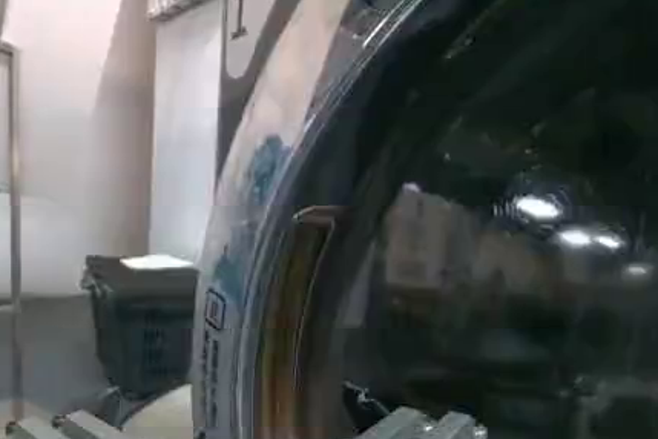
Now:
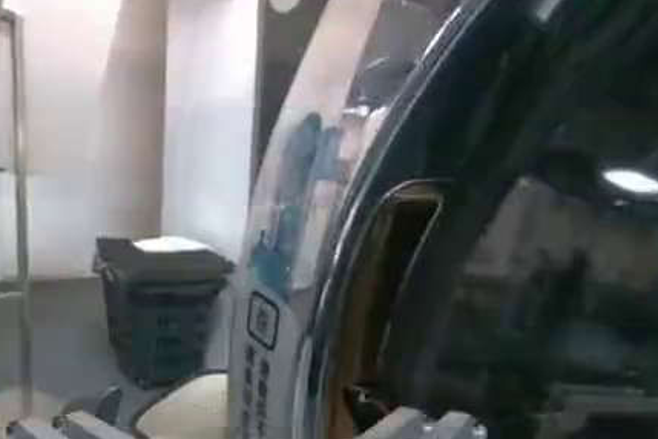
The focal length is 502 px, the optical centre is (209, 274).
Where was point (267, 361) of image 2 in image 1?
[210, 338]
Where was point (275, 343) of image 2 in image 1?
[215, 324]
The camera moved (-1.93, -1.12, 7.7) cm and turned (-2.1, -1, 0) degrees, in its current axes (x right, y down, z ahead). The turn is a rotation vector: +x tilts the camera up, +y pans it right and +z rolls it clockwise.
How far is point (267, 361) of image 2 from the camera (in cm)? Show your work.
Match in image 1: (210, 338)
Lens distortion: small
Corrected for the turn = (210, 338) rotated by (2.1, 1, 0) degrees = (219, 319)
Disparity in x = 219 - 267 = -48 px
Pixels from centre = 219 - 209 = 10 px
Depth = (focal length * move right - pixels from centre * move ahead) / disparity = (502 * (-1.93) - 10 * 7.7) / (-48) = (-968.86 - 77) / (-48) = -1045.86 / (-48) = 21.8 cm
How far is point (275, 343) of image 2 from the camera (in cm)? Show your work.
Match in image 1: (215, 324)
Lens distortion: small
Corrected for the turn = (215, 324) rotated by (2.1, 1, 0) degrees = (224, 305)
Disparity in x = 224 - 275 = -51 px
Pixels from centre = 224 - 209 = 15 px
Depth = (focal length * move right - pixels from centre * move ahead) / disparity = (502 * (-1.93) - 15 * 7.7) / (-51) = (-968.86 - 115.5) / (-51) = -1084.36 / (-51) = 21.3 cm
